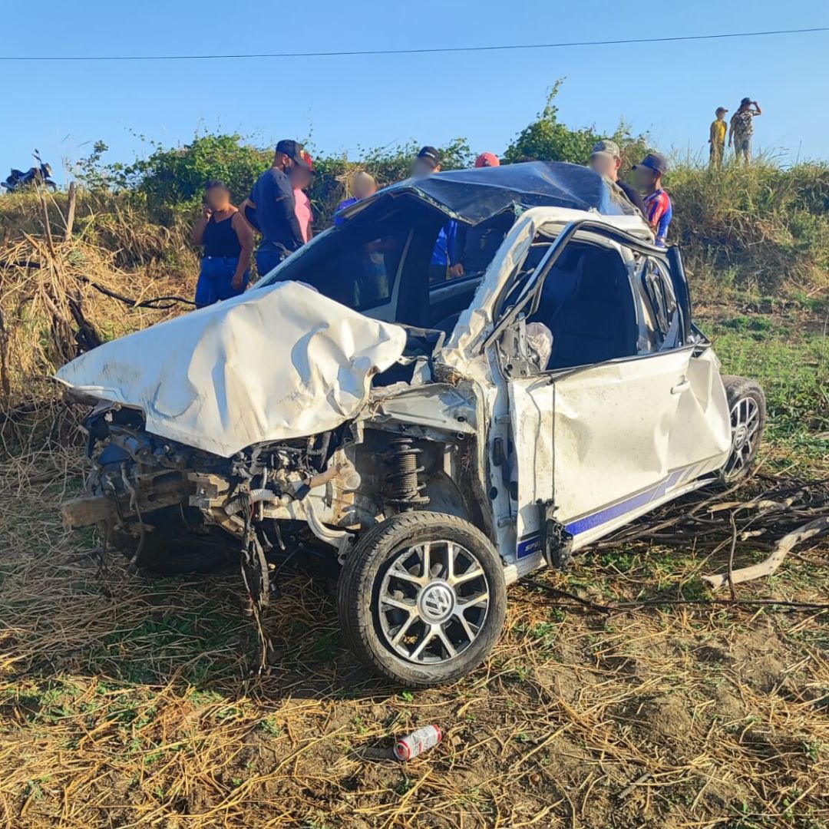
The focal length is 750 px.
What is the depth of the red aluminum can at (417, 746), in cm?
291.6
